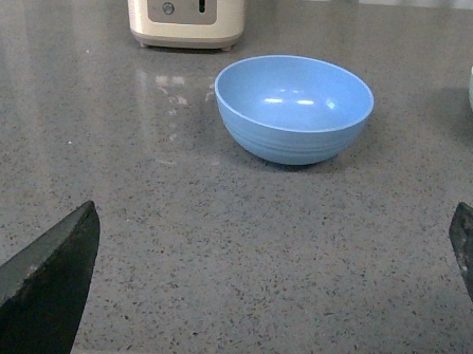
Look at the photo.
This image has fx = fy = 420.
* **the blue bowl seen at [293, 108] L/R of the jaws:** right
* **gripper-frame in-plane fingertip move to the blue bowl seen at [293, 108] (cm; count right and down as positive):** (5.4, 12.6)
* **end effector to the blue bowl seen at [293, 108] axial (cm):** 30.2
